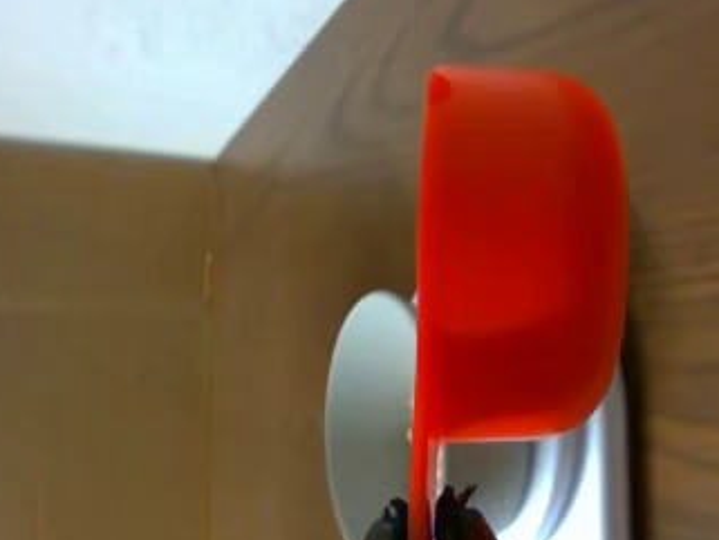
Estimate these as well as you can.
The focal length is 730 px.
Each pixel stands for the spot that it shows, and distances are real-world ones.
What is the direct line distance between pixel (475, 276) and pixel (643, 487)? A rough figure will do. The straight-line distance between pixel (475, 276) and pixel (643, 487) is 21 centimetres.
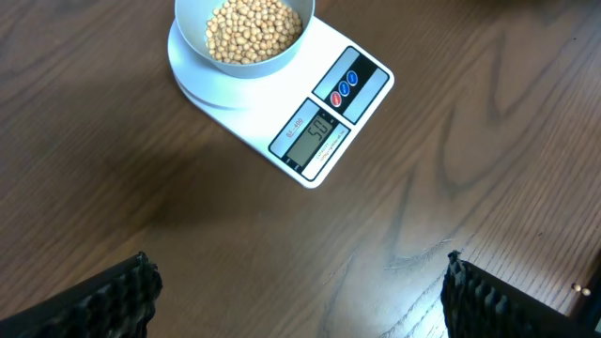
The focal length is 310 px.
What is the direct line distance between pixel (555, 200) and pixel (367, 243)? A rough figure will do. The straight-line distance between pixel (555, 200) and pixel (367, 243) is 20 centimetres.
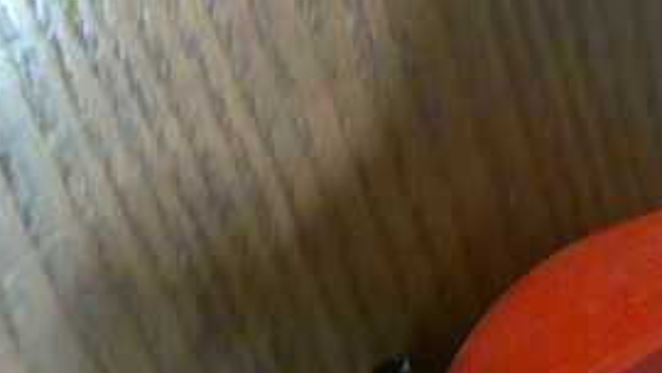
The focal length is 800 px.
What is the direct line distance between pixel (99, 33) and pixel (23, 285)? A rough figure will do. The straight-line distance between pixel (99, 33) and pixel (23, 285) is 3 centimetres.
